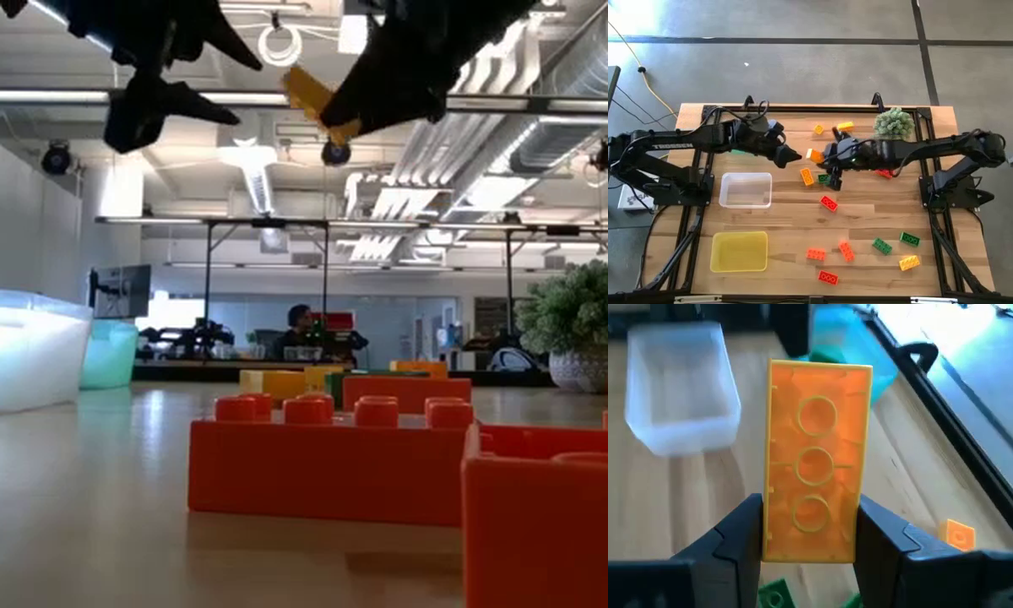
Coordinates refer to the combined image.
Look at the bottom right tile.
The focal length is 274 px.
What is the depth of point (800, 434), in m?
0.087
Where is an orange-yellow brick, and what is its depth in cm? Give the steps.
Location: (820, 496)
Edges: (809, 562), (820, 363)
Apparent size = sqrt((820 - 809)^2 + (562 - 363)^2) = 199 px
Physical size: about 6.5 cm
Distance = focal length * physical size / apparent size = 274 * 6.5 / 199 = 8.9 cm
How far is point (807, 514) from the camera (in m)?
0.089
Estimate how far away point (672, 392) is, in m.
0.409
